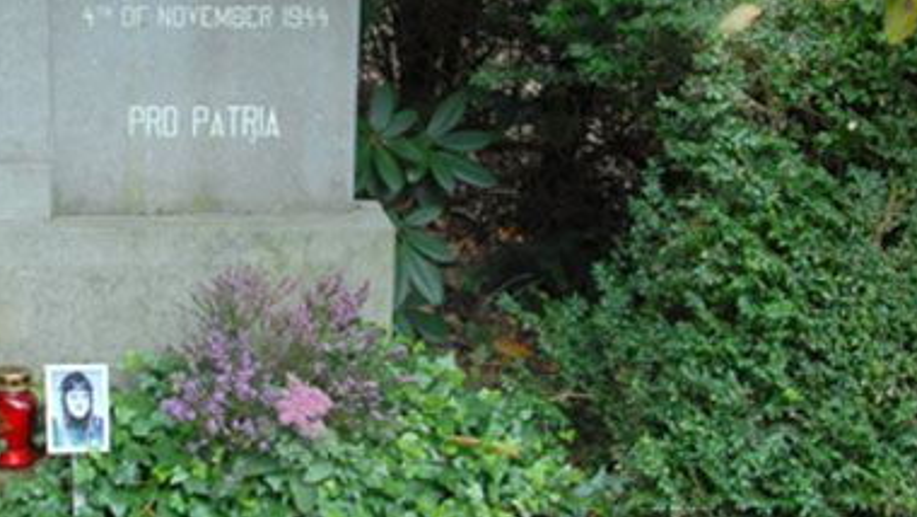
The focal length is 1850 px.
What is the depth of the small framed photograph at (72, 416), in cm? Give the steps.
Endpoints: (75, 364), (75, 457)
True size ≈ 22.1 cm
Apparent size = 457 - 364 = 93 px
Depth = focal length * true size / apparent size = 1850 * 22.1 / 93 = 439.6 cm
